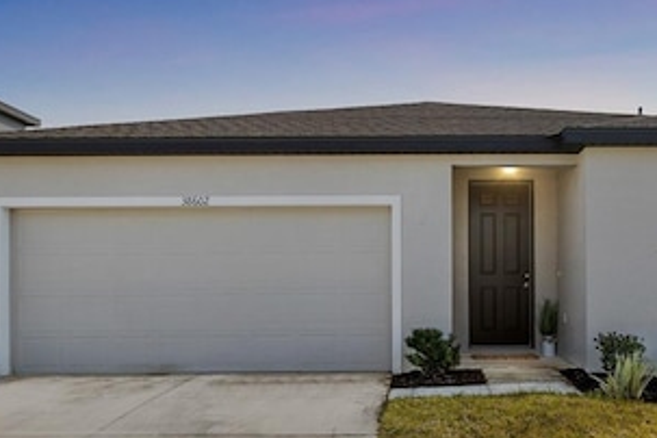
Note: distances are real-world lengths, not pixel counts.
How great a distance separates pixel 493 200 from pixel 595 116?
7.76 feet

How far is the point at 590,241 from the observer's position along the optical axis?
7.17 meters

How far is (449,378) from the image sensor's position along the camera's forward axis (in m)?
7.10

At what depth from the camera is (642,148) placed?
7.18m

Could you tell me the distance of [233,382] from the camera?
7.72 m

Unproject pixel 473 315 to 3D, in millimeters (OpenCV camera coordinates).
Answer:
(2165, 1433, 8896)

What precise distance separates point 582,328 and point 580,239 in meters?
1.11

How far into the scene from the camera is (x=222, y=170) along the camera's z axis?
8.50 m

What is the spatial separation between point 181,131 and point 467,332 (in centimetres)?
489

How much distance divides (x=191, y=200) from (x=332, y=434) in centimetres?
421

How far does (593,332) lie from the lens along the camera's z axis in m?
7.07

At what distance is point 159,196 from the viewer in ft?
28.2

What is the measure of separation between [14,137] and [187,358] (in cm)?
357

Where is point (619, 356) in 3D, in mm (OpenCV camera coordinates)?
(3237, 1531, 6446)

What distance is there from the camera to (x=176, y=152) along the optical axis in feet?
27.6

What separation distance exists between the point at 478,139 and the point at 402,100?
264 inches

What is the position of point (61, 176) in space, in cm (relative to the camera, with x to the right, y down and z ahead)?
(-338, -50, 881)

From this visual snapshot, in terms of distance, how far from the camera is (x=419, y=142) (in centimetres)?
786
